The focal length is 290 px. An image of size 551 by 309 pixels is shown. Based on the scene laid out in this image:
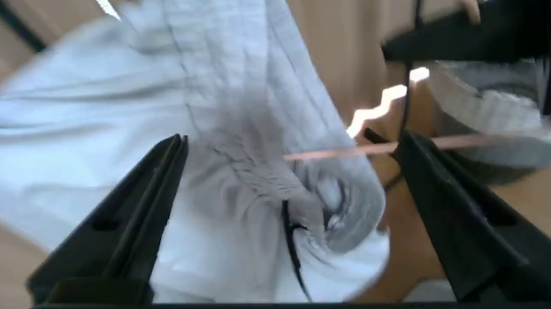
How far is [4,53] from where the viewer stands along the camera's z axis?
54.9cm

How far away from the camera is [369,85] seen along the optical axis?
1205 mm

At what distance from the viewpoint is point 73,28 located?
0.584 m

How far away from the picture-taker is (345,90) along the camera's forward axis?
45.29 inches

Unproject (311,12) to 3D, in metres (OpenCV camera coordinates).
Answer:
(0.110, -0.430, 0.866)

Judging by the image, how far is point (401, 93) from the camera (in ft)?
4.311

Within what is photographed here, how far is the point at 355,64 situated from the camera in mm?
1096

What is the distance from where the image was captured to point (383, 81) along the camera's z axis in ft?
4.066

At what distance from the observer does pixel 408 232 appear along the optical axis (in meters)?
1.062

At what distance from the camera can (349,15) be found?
0.943 m
